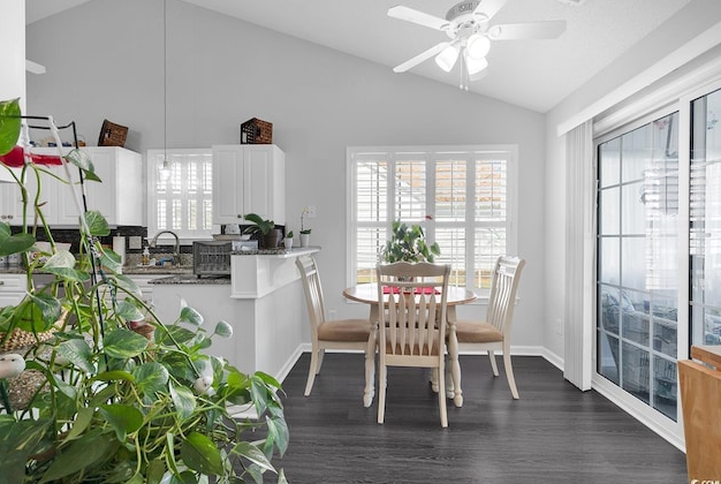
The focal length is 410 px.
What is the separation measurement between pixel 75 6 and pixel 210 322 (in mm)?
4100

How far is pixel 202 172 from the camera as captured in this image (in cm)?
441

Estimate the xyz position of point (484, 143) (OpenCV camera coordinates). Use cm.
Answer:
(126, -100, 421)

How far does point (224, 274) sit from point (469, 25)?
7.27 feet

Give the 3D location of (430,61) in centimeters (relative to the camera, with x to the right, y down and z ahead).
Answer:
(63, -164, 377)

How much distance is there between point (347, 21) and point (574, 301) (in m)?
3.05

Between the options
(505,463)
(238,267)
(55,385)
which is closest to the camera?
(55,385)

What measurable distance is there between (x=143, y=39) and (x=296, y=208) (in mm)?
2485

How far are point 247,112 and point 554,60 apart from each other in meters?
2.95

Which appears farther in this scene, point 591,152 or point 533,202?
point 533,202

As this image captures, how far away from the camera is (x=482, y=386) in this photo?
132 inches

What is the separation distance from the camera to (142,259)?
4395 mm

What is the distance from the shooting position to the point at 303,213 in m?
4.33

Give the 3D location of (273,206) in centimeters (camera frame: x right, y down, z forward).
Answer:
(-85, -34, 403)

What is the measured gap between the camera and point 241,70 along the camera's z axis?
436cm

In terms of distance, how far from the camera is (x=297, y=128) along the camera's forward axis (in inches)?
171

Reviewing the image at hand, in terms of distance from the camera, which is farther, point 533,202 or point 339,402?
point 533,202

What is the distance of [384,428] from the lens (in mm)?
2632

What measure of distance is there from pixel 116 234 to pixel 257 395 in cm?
471

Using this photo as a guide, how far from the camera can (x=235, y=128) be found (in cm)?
438

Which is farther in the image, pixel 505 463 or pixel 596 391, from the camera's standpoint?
pixel 596 391

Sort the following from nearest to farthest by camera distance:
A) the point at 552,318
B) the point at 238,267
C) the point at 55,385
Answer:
the point at 55,385 < the point at 238,267 < the point at 552,318

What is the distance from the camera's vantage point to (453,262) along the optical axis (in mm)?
4298
